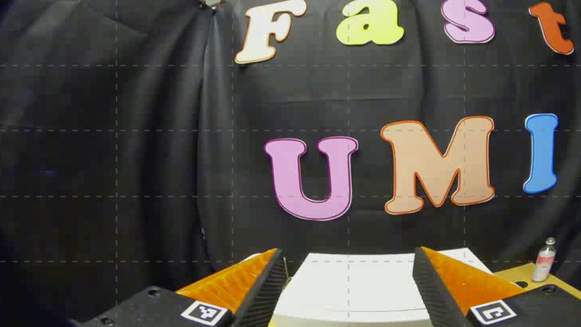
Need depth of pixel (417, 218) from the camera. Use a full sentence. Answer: In this image, the depth of pixel (417, 218) is roughly 65 cm.
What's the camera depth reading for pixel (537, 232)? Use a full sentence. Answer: The z-distance from the camera to pixel (537, 232) is 52 cm.
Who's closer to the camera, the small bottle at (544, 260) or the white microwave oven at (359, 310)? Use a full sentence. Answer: Between the small bottle at (544, 260) and the white microwave oven at (359, 310), the lens is nearest to the white microwave oven.
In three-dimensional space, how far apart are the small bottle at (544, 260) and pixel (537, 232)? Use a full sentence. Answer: The real-world distance between the small bottle at (544, 260) and pixel (537, 232) is approximately 16 cm.
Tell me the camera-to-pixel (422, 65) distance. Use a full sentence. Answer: The camera sees pixel (422, 65) at a depth of 65 cm.
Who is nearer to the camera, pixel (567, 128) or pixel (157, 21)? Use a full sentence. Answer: Pixel (567, 128) and pixel (157, 21) differ in depth, and the closer of them is pixel (567, 128).
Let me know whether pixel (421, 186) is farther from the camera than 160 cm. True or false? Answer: false
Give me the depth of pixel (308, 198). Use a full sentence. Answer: Seen from the camera, pixel (308, 198) lies at a depth of 80 cm.
